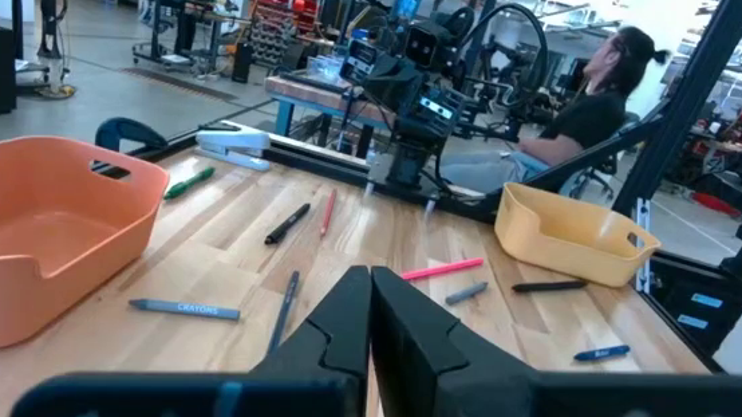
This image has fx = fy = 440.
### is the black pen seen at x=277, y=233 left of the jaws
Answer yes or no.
yes

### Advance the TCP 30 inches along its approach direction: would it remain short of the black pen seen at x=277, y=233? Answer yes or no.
no

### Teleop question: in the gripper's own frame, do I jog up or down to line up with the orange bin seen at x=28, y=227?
down

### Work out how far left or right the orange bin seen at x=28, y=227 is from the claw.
left 11.7 inches

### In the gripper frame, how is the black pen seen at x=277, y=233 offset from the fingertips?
left 3.2 inches / down 5.6 inches / forward 14.8 inches

